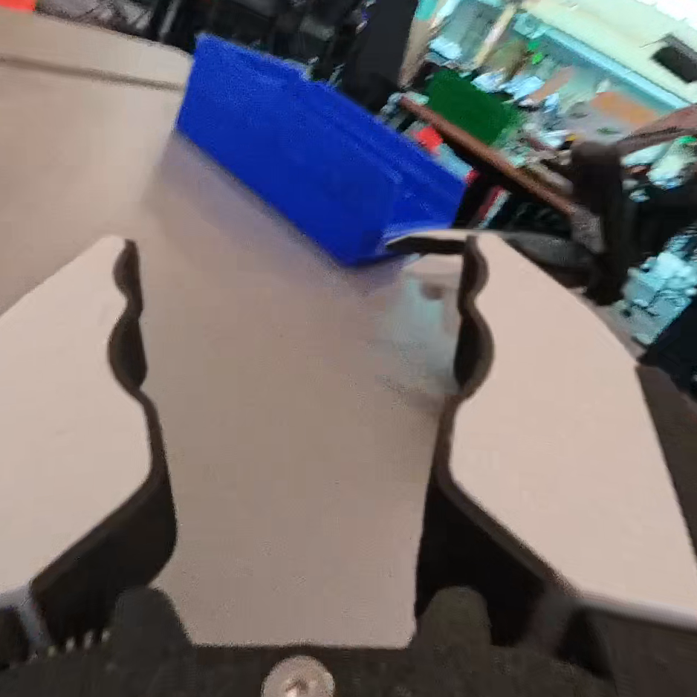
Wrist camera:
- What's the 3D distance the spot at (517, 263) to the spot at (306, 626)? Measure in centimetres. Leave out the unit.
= 19.8
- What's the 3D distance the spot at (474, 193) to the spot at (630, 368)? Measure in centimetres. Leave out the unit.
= 193.6
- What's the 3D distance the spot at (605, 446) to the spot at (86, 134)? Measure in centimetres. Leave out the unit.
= 54.3
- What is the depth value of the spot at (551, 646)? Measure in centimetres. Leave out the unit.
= 7.0
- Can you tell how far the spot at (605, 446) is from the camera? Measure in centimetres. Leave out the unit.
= 8.0
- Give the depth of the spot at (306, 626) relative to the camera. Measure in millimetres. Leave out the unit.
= 258
